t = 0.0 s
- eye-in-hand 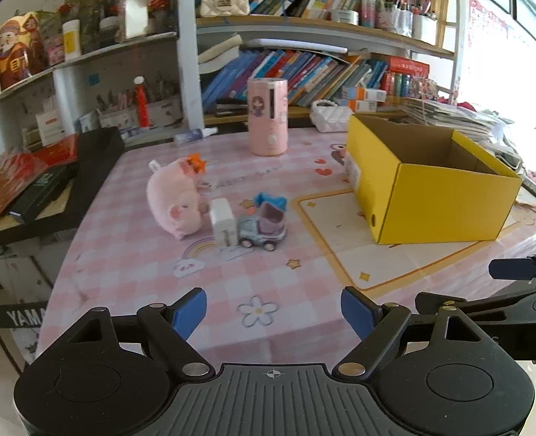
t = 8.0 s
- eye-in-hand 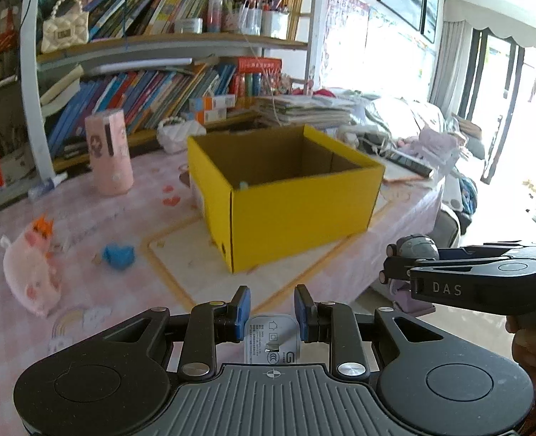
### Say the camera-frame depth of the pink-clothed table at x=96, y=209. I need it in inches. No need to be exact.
Looking through the camera, the pink-clothed table at x=96, y=209 is about 17 inches away.

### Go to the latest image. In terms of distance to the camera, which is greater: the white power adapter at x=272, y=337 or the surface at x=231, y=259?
Depth comparison of the white power adapter at x=272, y=337 and the surface at x=231, y=259: the farther is the surface at x=231, y=259.

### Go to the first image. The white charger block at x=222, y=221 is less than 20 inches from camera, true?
yes

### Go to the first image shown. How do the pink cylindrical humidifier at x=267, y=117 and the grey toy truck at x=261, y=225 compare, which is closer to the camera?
Looking at the pink cylindrical humidifier at x=267, y=117 and the grey toy truck at x=261, y=225, what sits nearer the lens is the grey toy truck.

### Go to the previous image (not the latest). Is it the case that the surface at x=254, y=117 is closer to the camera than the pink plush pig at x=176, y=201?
no

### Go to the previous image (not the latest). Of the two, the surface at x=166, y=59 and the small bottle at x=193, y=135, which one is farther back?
Seen from the camera, of the surface at x=166, y=59 and the small bottle at x=193, y=135 the further one is the surface at x=166, y=59.

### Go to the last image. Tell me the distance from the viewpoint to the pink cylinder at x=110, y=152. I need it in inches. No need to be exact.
The distance between the lens and the pink cylinder at x=110, y=152 is 16 inches.

